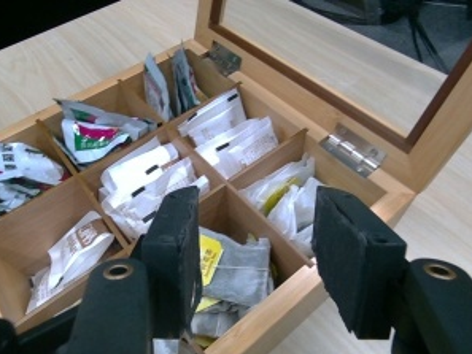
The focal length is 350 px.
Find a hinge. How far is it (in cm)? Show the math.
Pixel: (345, 145)
Edge pixels: (330, 135), (377, 167)
Size in pixels = √((377 − 330)² + (167 − 135)²) = 57 px
Actual size ≈ 3.7 cm
Depth = focal length × actual size ÷ size in pixels = 350 × 3.7 ÷ 57 = 22.7 cm
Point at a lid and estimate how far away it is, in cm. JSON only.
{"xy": [361, 89], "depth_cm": 37.2}
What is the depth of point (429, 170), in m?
0.195
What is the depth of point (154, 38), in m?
0.450
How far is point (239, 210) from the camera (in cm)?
21.3
